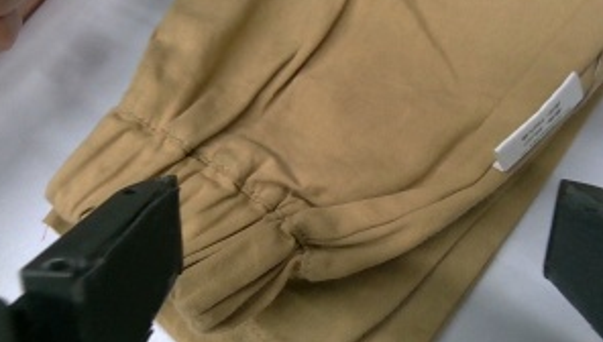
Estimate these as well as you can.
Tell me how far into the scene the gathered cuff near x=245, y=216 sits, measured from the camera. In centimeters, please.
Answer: 12.6 centimeters
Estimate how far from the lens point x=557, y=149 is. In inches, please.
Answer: 5.0 inches
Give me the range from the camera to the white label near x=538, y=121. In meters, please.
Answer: 0.097 meters
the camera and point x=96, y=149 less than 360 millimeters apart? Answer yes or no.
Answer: yes
